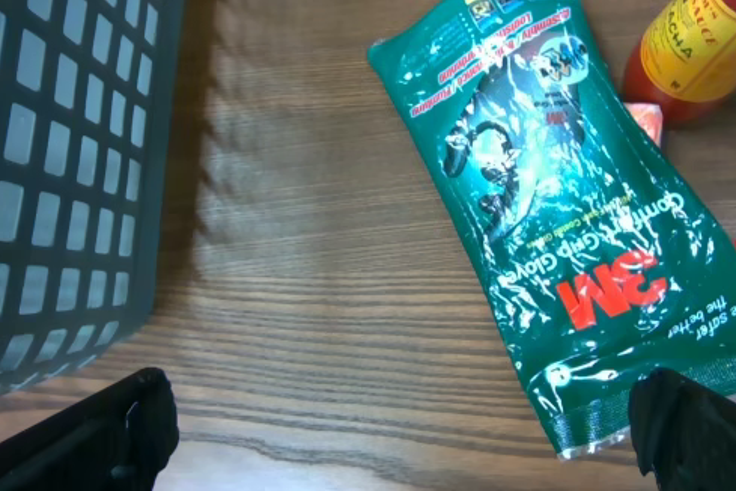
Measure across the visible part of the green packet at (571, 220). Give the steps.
True span ≈ 12.5 cm
Edges: (481, 278), (665, 161)
Span in the image = √((665 − 481)² + (278 − 161)²) = 218 px
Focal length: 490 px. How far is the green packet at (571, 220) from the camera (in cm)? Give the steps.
Depth = focal length × true span ÷ span in the image = 490 × 12.5 ÷ 218 = 28.1 cm
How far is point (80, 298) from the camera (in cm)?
26.6
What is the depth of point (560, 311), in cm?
28.8
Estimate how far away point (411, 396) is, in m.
0.321
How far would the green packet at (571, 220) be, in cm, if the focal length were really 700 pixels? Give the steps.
Depth = focal length × true span ÷ span in the image = 700 × 12.5 ÷ 218 = 40.1 cm
